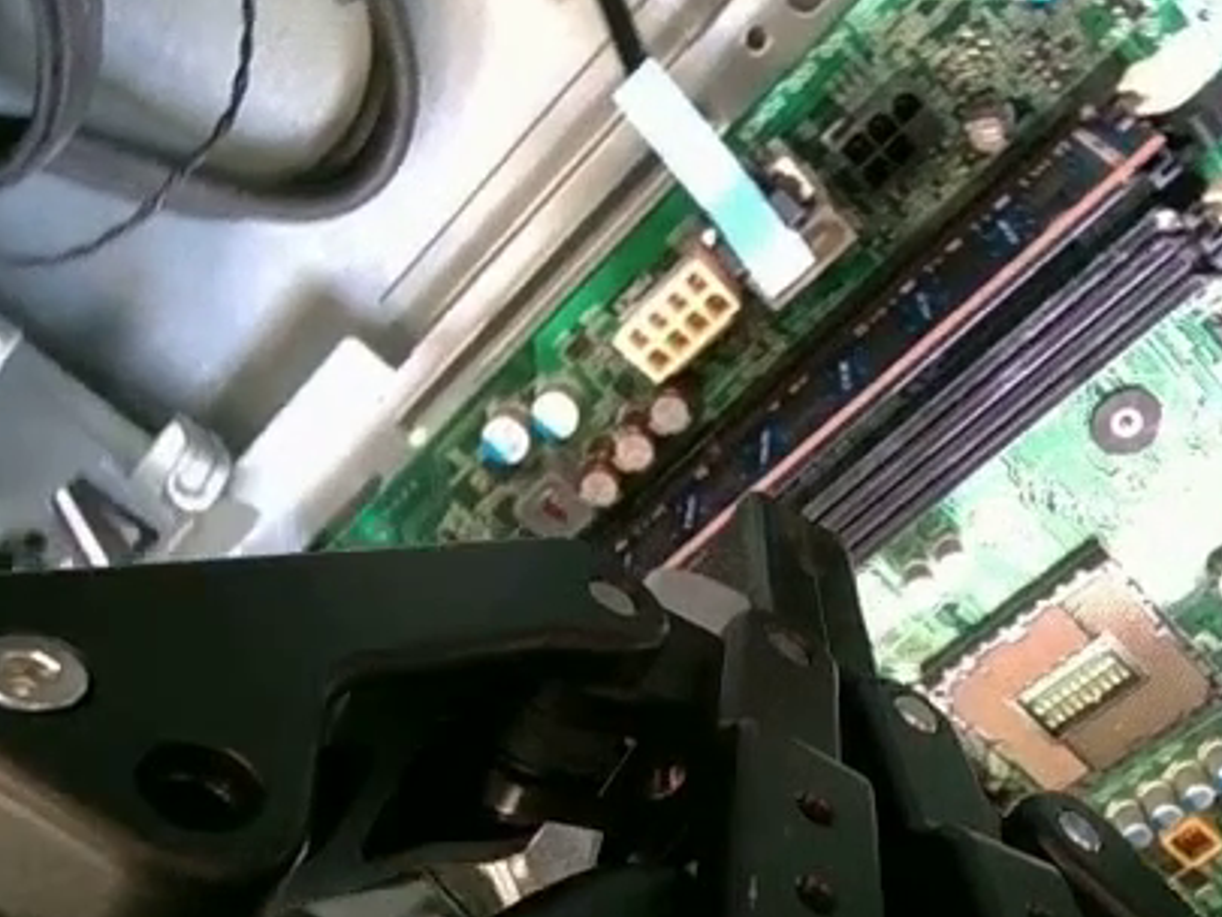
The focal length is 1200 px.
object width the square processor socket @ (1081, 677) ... 40 millimeters
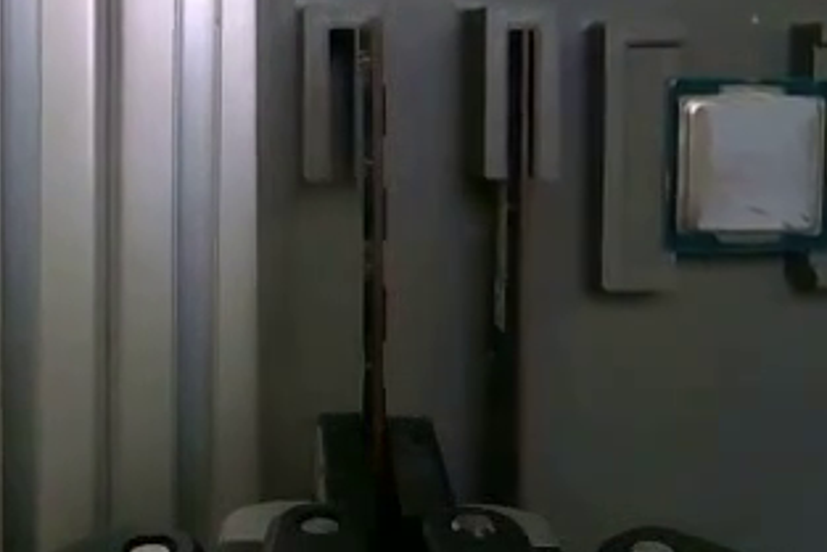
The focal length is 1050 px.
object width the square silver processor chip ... 32 millimeters
